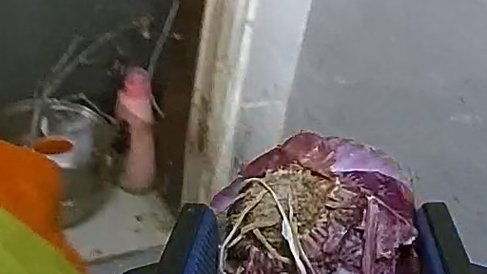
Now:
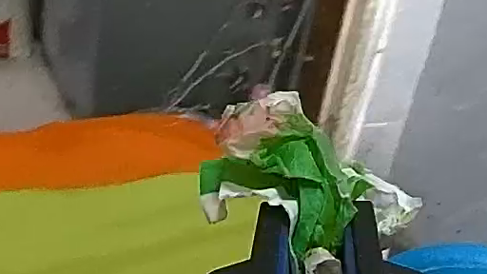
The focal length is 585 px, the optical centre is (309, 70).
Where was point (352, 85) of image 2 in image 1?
[222, 62]
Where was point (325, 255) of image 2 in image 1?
moved
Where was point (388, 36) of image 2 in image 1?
[257, 6]
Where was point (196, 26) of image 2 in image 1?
[67, 10]
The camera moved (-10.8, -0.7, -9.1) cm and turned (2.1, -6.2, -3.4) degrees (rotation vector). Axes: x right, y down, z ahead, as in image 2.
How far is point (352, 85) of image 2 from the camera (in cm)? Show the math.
Match in image 1: (222, 62)
Lens distortion: small
With the camera's turn undone = (222, 62) rotated by (-2.1, 6.2, 3.4) degrees = (286, 80)
Shift in x = 286 − 352 = -66 px
Pixels from centre = 286 − 309 = -23 px
Depth = (focal length × move right − pixels from centre × move ahead) / shift = (585 × (-10.8) − (-23) × (-9.1)) / (-66) = (-6318 − 209.3) / (-66) = -6527.3 / (-66) = 98.9 cm
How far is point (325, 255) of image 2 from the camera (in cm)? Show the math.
Match in image 1: it moved, so can't triangulate
Depth by eye ≈ 11.5 cm
